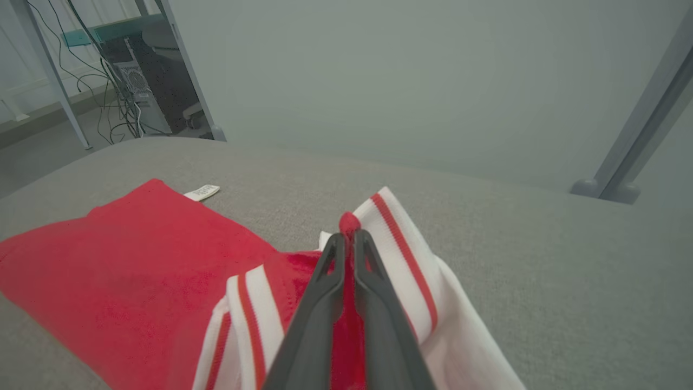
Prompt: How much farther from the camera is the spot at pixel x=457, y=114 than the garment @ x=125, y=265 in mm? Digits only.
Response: 281

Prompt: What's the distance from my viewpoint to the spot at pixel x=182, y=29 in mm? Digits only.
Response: 612

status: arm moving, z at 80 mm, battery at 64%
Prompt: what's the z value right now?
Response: z is at 80 mm.

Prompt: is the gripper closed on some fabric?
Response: yes, the gripper is pinching a bit of the fabric.

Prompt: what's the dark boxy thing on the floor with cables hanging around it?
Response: it looks like a desktop computer tower.

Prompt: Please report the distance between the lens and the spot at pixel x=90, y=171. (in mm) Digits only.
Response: 398

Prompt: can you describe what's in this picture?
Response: a dark gripper is pinching a red garment with white striped trim on a grey surface, with a pale partition behind it and a computer and cables in the background.

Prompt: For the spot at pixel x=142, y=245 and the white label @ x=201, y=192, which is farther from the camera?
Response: white label @ x=201, y=192

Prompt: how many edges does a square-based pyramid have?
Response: a square-based pyramid has eight edges.

